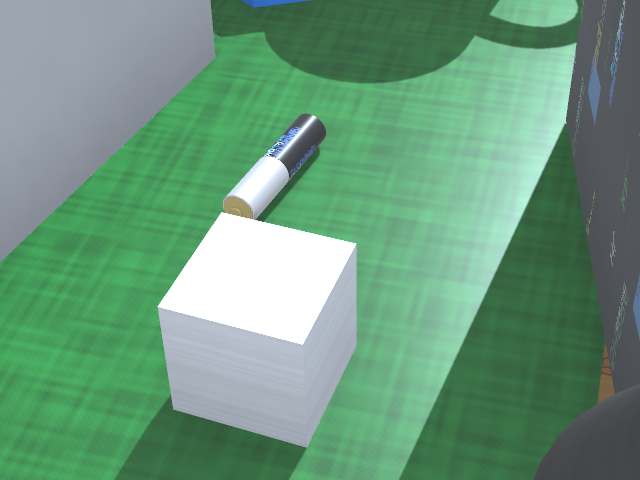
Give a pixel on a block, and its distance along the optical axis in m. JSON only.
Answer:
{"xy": [260, 327], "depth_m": 0.260}

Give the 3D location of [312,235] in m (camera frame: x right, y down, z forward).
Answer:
(-0.002, -0.001, 0.282)

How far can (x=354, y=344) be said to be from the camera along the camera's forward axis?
300 mm

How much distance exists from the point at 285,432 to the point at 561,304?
0.274ft

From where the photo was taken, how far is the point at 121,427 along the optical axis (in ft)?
0.932

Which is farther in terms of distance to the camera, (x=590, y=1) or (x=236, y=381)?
(x=590, y=1)

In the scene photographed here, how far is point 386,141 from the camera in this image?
1.204 feet

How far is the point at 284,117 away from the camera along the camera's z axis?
37.7cm

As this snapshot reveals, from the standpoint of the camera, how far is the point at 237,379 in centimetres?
27.1

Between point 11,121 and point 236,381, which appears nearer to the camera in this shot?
point 236,381

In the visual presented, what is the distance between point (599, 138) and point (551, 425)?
7.9cm

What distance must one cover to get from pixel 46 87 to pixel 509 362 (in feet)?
0.470

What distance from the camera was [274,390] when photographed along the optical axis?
26.9 centimetres

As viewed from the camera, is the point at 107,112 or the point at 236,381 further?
the point at 107,112

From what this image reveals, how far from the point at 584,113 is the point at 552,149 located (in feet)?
0.085

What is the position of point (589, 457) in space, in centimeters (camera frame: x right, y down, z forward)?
(3.3, 2.7, 14.7)

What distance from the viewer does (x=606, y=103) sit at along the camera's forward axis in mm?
305

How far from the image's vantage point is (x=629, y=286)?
273mm
